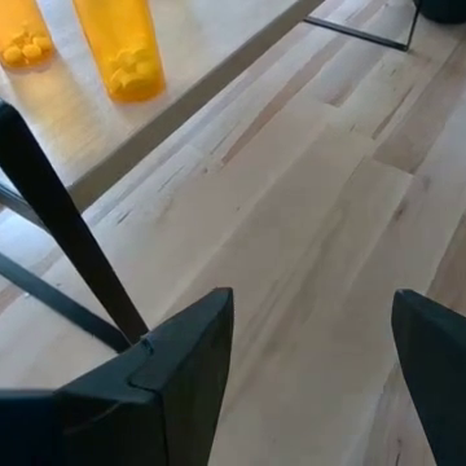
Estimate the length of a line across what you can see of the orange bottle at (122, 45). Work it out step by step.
Physical size ≈ 2.2 cm
Endpoints: (93, 54), (154, 36)
Size in pixels = sqrt((154 - 93)^2 + (54 - 36)^2) = 64 px
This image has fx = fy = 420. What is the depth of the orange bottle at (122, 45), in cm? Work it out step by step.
Distance = focal length * physical size / size in pixels = 420 * 2.2 / 64 = 14.4 cm
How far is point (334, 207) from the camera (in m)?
0.32
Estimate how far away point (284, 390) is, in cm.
23.7
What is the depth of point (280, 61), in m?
0.43
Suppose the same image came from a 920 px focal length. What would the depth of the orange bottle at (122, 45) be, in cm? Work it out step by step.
Distance = focal length * physical size / size in pixels = 920 * 2.2 / 64 = 31.6 cm
